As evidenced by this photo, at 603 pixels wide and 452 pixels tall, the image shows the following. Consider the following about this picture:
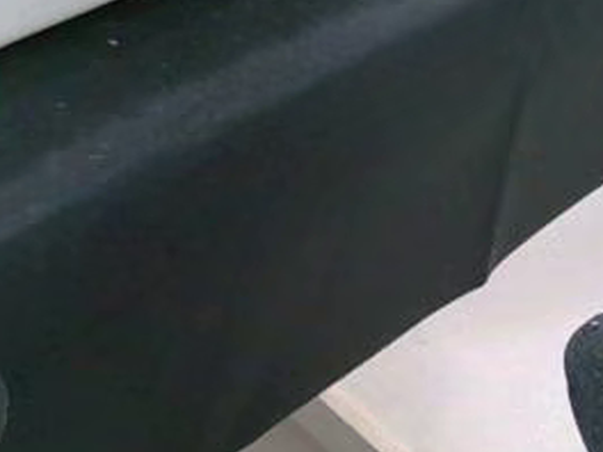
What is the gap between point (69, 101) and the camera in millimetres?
221

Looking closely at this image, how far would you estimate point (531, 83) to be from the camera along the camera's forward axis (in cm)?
30.3

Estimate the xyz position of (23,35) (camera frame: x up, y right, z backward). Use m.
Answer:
(0.048, -0.070, -0.229)

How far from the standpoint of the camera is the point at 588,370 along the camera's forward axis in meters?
0.098

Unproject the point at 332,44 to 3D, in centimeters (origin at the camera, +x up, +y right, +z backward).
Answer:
(4.8, 0.8, -24.7)

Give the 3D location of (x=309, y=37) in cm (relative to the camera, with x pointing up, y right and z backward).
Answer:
(4.9, 0.2, -24.7)

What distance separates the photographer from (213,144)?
0.224 m

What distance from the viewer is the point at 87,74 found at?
22.8 centimetres

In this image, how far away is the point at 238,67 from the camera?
23.7cm

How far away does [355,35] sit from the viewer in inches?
9.84

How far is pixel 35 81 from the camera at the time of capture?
22.4 cm

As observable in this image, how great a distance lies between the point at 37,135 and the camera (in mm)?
212
